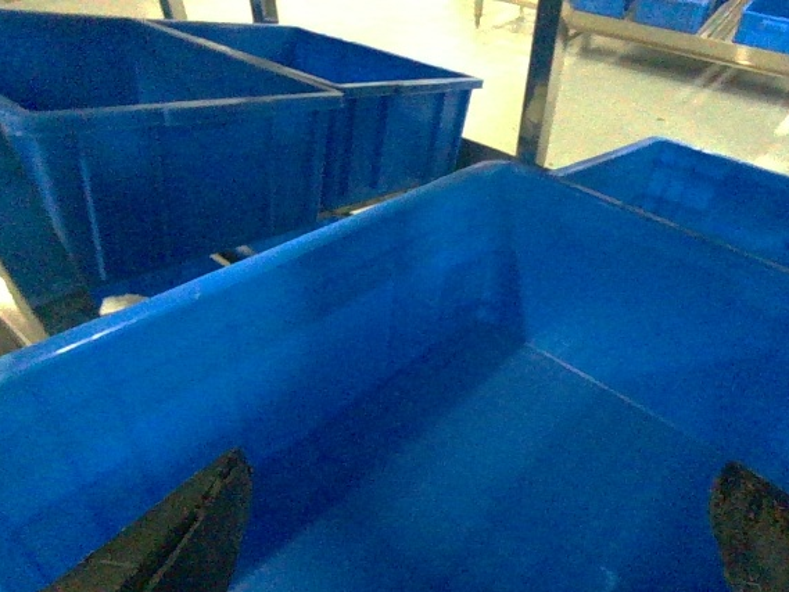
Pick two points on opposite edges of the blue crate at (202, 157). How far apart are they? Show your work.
True size ≈ 32.9 cm
Opposite edges: (13, 145), (322, 165)
Size in the image = √((322 − 13)² + (165 − 145)²) = 310 px
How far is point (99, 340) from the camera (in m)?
0.239
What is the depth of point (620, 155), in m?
0.670
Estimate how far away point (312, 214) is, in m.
0.736
